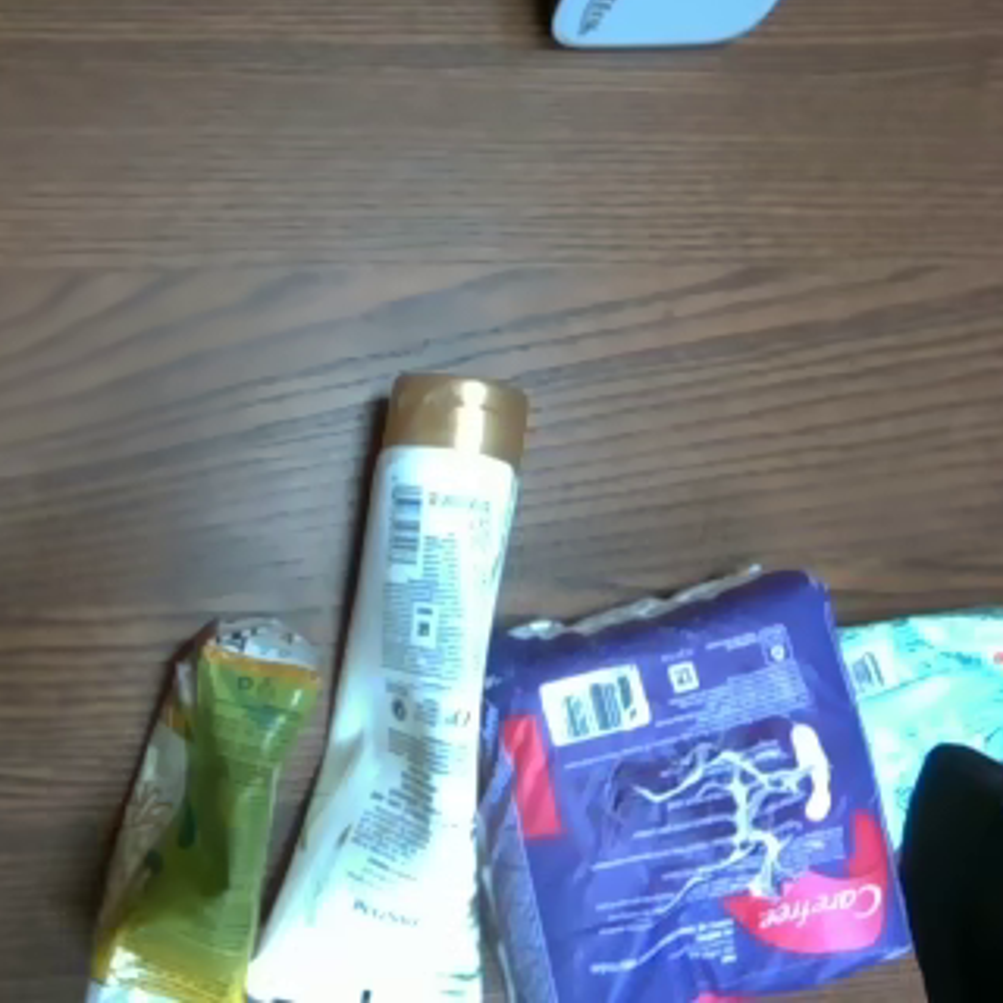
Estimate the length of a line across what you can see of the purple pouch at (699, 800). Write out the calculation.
Actual span ≈ 12.8 cm
Opposite edges: (485, 848), (871, 762)
Apparent span = √((871 - 485)² + (848 - 762)²) = 395 px
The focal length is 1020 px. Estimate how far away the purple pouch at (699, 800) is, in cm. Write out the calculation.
Depth = focal length · actual span / apparent span = 1020 · 12.8 / 395 = 33.1 cm
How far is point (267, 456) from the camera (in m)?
0.37
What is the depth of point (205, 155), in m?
0.39
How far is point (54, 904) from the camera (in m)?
0.34
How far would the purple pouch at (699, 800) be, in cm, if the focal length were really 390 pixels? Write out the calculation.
Depth = focal length · actual span / apparent span = 390 · 12.8 / 395 = 12.6 cm
